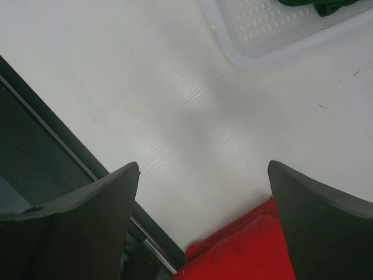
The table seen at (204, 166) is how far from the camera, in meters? 0.378 m
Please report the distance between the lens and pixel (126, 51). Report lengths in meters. 0.357 m
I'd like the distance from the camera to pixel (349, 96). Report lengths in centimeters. 34.4 cm
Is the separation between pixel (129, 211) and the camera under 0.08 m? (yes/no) no
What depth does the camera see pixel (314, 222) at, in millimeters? 89 mm
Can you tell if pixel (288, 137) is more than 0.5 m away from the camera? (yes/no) no
